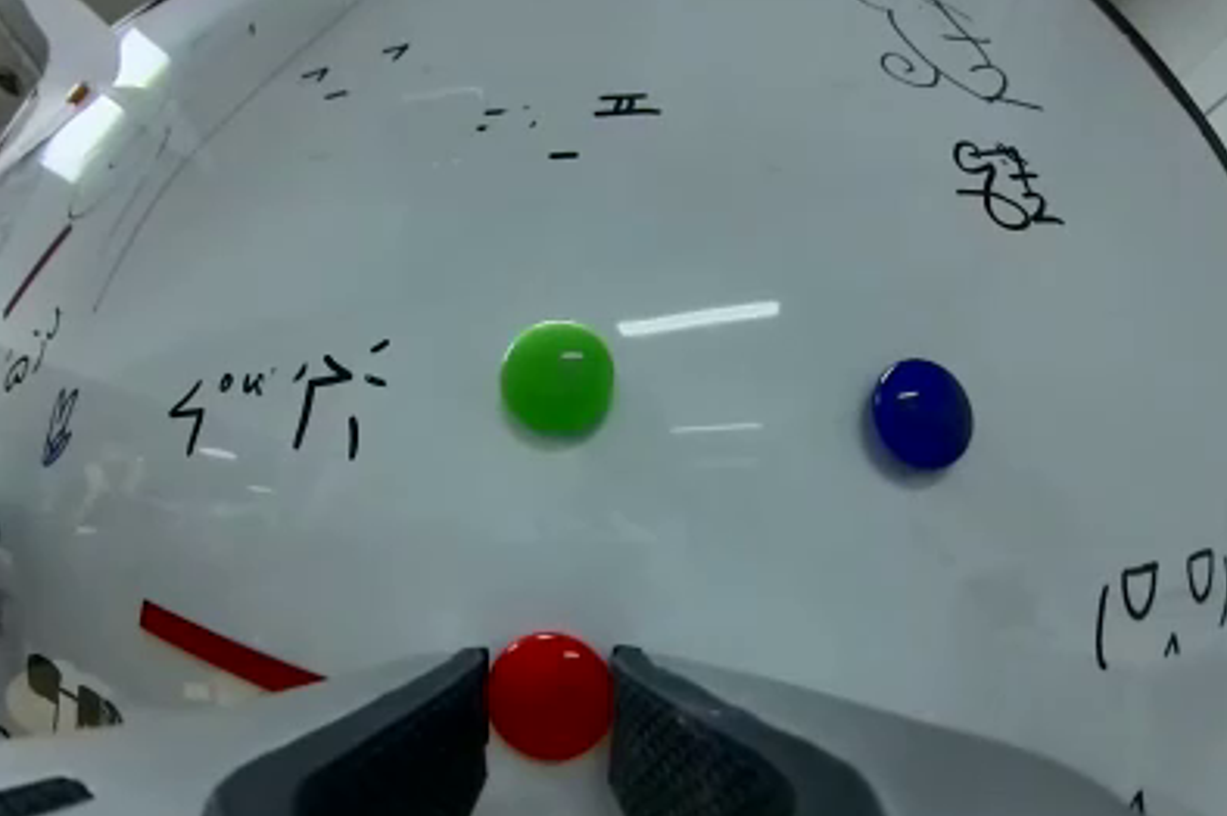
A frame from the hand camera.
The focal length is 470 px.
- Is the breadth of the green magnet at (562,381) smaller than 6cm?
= yes
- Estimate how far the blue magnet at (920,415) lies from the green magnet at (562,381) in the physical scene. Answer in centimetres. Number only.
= 9.2
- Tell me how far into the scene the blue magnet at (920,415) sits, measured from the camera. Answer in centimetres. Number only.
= 10.1
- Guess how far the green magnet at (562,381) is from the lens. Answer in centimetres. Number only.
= 11.8
